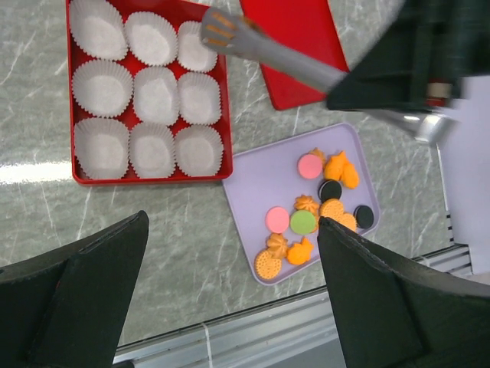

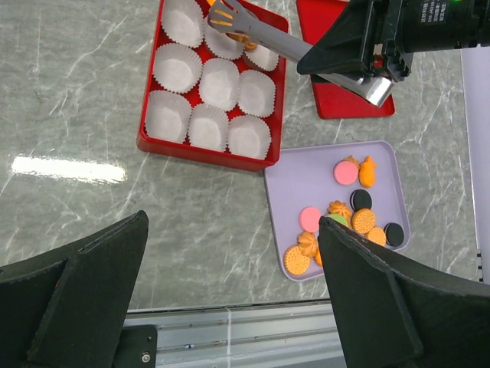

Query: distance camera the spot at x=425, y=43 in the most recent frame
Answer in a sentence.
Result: The spot at x=425, y=43 in the most recent frame is at a depth of 0.257 metres.
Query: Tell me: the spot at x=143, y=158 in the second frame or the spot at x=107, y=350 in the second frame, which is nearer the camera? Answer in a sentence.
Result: Between the spot at x=107, y=350 in the second frame and the spot at x=143, y=158 in the second frame, the nearer to the camera turns out to be the spot at x=107, y=350 in the second frame.
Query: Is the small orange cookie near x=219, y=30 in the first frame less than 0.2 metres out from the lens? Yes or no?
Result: No.
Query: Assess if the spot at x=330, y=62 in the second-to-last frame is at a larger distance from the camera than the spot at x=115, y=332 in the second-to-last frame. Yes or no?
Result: Yes.
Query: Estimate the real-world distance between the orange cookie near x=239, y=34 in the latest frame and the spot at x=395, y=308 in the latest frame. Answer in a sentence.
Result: The Euclidean distance from the orange cookie near x=239, y=34 in the latest frame to the spot at x=395, y=308 in the latest frame measures 0.409 metres.
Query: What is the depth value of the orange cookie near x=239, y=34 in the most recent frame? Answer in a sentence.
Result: The orange cookie near x=239, y=34 in the most recent frame is at a depth of 0.405 metres.
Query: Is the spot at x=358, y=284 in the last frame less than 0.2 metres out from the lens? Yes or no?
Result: Yes.
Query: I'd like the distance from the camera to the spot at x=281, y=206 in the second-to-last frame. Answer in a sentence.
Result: The z-distance from the camera to the spot at x=281, y=206 in the second-to-last frame is 0.515 metres.
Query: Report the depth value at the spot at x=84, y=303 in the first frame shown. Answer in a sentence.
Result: The depth of the spot at x=84, y=303 in the first frame shown is 0.091 metres.
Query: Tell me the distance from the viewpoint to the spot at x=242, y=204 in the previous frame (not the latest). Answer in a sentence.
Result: Along the camera's viewing axis, the spot at x=242, y=204 in the previous frame (not the latest) is 0.486 metres out.
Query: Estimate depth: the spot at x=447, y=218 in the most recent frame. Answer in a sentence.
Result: The distance between the lens and the spot at x=447, y=218 in the most recent frame is 0.679 metres.
